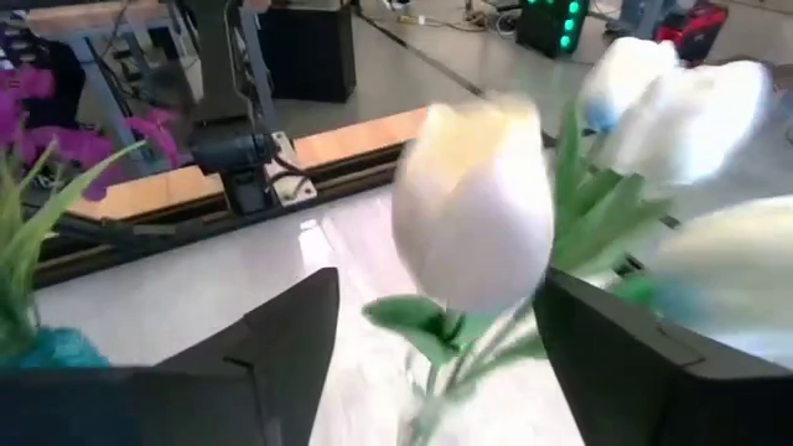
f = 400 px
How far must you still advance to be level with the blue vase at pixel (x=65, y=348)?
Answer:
approx. 4.9 inches
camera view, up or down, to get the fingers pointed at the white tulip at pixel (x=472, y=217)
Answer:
up
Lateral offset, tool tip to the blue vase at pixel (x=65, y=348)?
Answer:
9.1 inches to the left
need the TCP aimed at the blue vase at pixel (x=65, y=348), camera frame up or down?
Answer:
down
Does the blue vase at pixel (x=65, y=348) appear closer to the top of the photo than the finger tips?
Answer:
no
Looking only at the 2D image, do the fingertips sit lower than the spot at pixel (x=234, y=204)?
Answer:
yes
